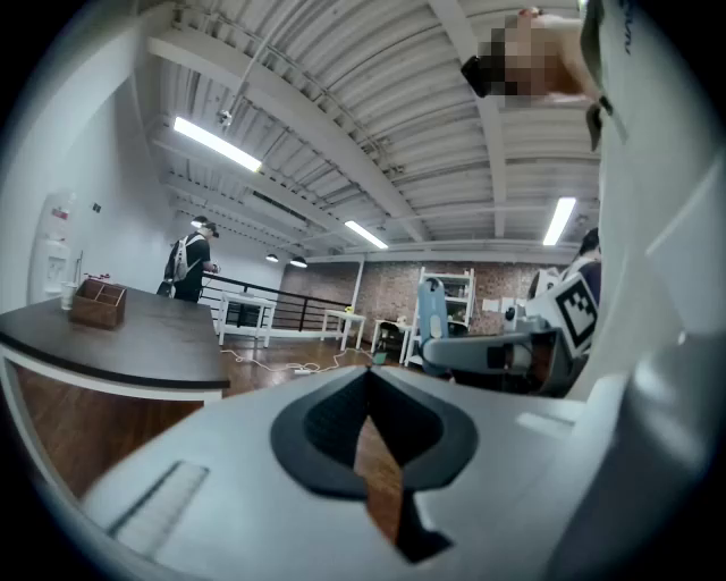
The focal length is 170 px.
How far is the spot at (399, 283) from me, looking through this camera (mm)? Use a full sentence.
The z-distance from the camera to the spot at (399, 283) is 4252 mm.
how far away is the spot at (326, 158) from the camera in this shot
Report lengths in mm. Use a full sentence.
The range from the camera to the spot at (326, 158) is 2103 mm.
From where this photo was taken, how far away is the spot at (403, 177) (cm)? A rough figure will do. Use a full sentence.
The distance from the camera to the spot at (403, 177) is 225 cm.
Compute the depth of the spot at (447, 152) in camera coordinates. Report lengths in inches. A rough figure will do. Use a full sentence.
From the viewpoint of this photo, the spot at (447, 152) is 64 in away.
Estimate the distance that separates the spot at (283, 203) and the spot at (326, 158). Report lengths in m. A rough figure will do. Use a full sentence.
In the real scene, the spot at (283, 203) and the spot at (326, 158) are separated by 1.40 m, point to point.
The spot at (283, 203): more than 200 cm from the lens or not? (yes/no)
yes
